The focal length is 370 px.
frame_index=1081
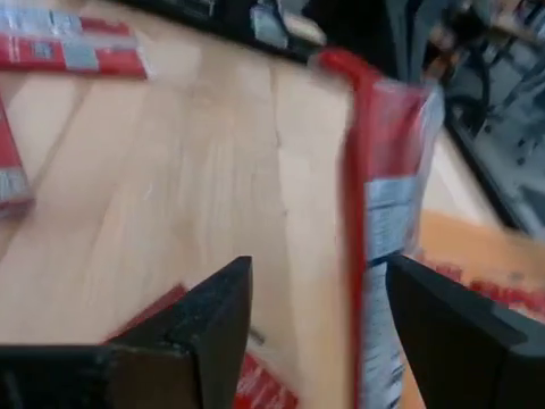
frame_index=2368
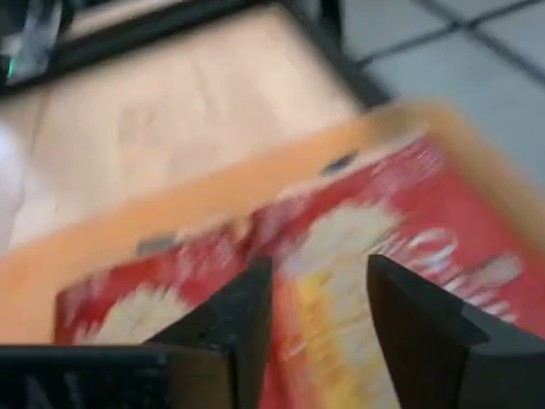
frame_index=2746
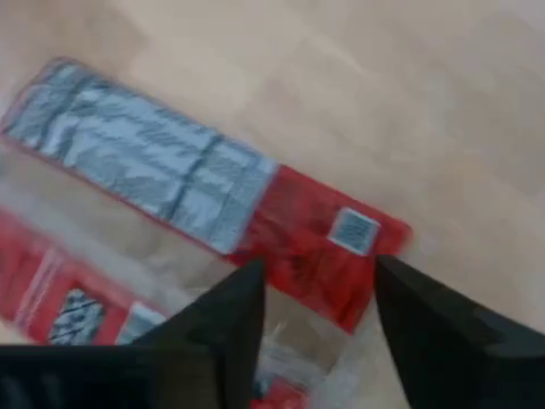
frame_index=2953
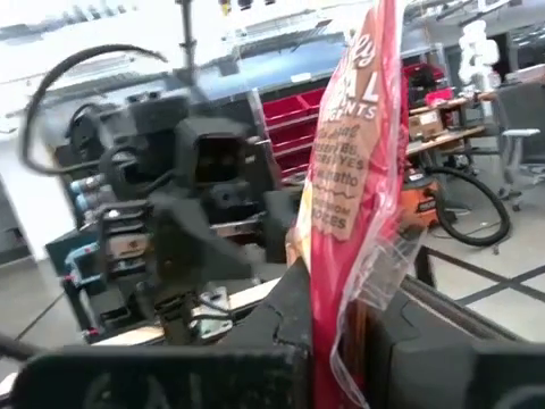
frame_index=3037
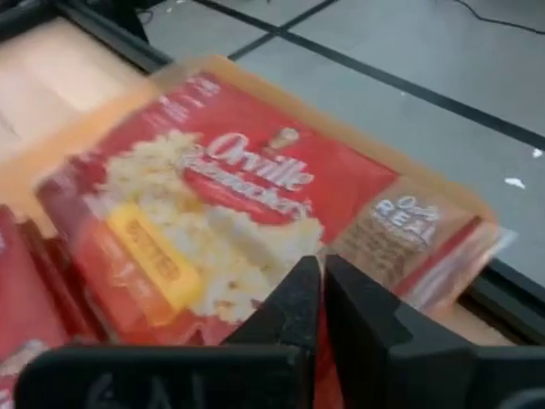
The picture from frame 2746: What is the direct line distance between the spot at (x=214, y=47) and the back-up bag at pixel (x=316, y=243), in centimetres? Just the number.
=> 9.1
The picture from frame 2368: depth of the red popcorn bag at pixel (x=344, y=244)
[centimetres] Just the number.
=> 15.1
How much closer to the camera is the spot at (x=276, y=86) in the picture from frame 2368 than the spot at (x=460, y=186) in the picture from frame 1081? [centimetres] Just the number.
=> 13.4
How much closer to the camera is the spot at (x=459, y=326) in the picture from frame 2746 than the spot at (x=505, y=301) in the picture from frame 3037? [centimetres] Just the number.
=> 8.7
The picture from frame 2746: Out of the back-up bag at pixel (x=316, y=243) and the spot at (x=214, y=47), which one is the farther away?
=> spot at (x=214, y=47)
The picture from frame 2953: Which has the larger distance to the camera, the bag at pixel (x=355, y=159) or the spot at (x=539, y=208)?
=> spot at (x=539, y=208)
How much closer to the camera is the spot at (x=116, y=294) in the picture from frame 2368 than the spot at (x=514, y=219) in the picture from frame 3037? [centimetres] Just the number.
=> 95.1
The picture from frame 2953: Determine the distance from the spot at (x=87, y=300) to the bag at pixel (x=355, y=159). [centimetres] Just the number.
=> 290.5
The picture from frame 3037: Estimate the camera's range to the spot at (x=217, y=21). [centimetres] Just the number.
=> 222.4
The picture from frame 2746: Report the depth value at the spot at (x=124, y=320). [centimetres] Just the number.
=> 13.8
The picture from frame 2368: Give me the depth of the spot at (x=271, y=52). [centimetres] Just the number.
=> 38.1
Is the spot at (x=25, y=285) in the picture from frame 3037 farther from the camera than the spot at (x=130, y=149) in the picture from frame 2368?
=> nope
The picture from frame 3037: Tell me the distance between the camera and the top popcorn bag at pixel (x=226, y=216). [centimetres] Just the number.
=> 13.8
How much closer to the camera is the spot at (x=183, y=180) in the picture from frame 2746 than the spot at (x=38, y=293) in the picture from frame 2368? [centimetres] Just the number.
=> 5.0
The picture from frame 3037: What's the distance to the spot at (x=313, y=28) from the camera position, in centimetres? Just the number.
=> 201.9
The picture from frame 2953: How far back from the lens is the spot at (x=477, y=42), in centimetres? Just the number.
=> 295.9
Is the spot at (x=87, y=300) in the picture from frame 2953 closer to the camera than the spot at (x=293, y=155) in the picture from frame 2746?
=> nope
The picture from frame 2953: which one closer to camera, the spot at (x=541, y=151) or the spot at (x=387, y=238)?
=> spot at (x=387, y=238)
